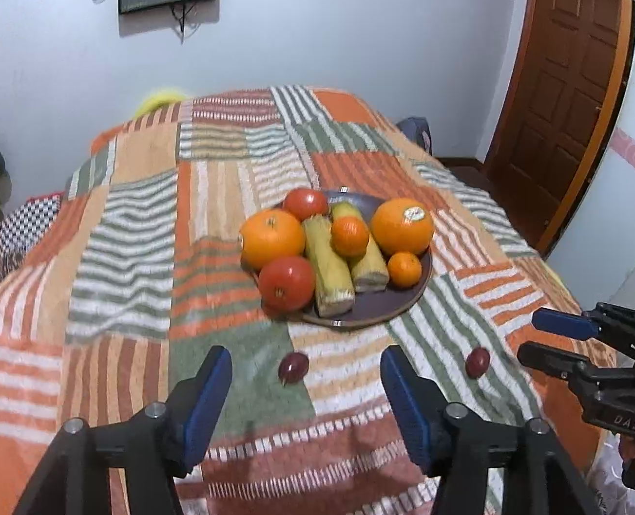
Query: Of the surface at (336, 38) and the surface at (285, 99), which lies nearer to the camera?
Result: The surface at (285, 99)
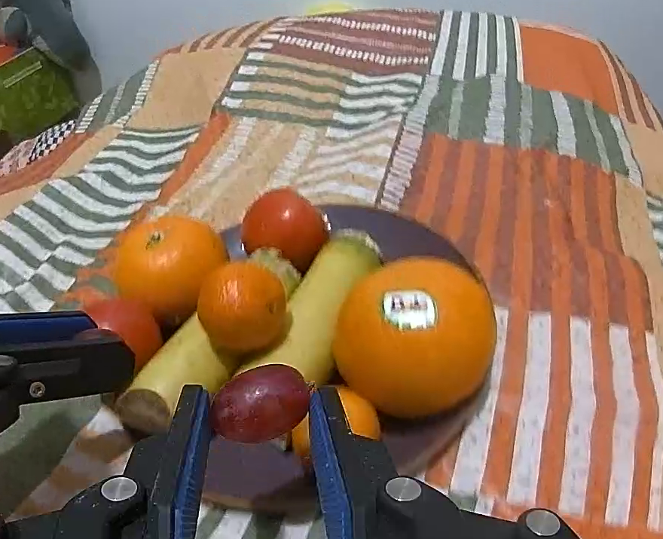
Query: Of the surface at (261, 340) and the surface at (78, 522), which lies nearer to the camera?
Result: The surface at (78, 522)
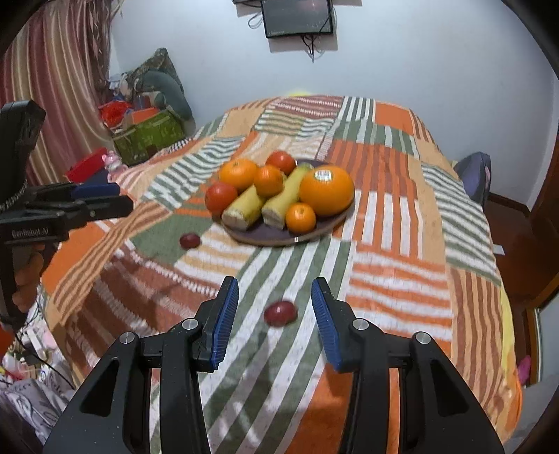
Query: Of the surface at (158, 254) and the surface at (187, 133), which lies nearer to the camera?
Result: The surface at (158, 254)
